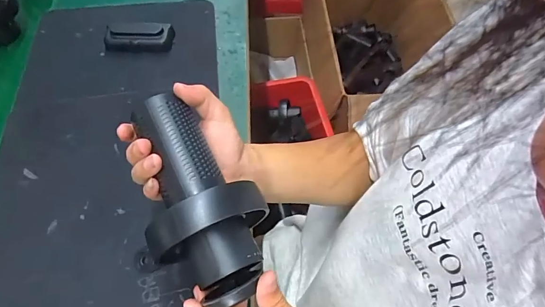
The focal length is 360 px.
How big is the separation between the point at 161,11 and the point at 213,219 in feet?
1.59

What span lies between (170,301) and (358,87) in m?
1.37

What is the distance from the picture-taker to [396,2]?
153.5 centimetres

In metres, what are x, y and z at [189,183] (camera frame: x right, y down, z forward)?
(-0.065, 0.023, 0.280)

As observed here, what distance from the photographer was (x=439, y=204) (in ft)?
0.91

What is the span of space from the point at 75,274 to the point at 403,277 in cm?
34.4

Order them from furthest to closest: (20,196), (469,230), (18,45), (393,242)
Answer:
1. (18,45)
2. (20,196)
3. (393,242)
4. (469,230)

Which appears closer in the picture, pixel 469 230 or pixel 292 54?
pixel 469 230

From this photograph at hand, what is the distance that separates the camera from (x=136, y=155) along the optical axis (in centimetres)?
29.2

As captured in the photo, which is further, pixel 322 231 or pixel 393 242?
pixel 322 231

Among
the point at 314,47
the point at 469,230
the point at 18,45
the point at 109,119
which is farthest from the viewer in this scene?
the point at 314,47

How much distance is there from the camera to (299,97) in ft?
3.76

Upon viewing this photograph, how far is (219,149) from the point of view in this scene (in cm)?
33.0

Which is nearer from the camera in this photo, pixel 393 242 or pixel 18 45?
pixel 393 242

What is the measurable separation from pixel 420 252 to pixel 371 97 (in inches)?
31.14

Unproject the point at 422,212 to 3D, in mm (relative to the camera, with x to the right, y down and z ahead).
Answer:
(116, 46, 289)

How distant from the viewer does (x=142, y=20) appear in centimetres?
58.6

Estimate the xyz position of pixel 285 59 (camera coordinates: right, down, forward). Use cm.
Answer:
(5.5, -43.2, 169.4)

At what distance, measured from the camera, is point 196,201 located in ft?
0.82

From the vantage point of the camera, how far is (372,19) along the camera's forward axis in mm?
1575

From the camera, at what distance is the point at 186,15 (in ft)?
2.05

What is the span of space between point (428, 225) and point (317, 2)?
4.664ft

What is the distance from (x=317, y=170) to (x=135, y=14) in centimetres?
42.4
